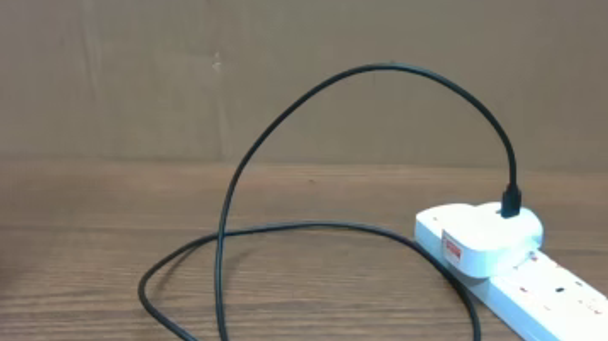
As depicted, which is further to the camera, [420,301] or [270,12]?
[270,12]

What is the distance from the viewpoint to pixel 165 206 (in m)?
0.552

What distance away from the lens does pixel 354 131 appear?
0.620 metres

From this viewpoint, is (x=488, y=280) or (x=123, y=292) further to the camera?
(x=123, y=292)

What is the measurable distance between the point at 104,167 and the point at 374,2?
1.171 ft

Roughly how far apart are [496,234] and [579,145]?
0.919 ft

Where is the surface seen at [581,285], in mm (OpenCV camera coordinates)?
(189, 78, 366)

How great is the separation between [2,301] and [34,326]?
0.160 ft

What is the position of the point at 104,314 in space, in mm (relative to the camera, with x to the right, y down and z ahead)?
(-144, 105, 399)

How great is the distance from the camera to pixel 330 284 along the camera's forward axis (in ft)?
1.393

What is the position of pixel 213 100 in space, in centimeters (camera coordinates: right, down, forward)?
(-10.2, -7.8, 62.6)

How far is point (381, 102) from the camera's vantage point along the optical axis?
0.602 metres

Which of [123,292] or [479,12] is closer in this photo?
[123,292]

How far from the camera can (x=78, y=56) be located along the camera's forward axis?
2.055 ft

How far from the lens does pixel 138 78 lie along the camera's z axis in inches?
24.70

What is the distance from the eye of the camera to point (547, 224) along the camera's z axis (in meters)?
0.496

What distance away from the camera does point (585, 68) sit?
22.04 inches

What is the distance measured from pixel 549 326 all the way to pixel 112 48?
515 millimetres

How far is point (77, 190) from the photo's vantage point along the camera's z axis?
0.591 meters

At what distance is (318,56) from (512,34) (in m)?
0.199

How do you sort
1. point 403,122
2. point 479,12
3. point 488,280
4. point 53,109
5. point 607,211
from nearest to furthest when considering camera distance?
point 488,280 < point 607,211 < point 479,12 < point 403,122 < point 53,109

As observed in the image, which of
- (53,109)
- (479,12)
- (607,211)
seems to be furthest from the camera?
(53,109)

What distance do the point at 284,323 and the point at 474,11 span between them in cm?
36.5
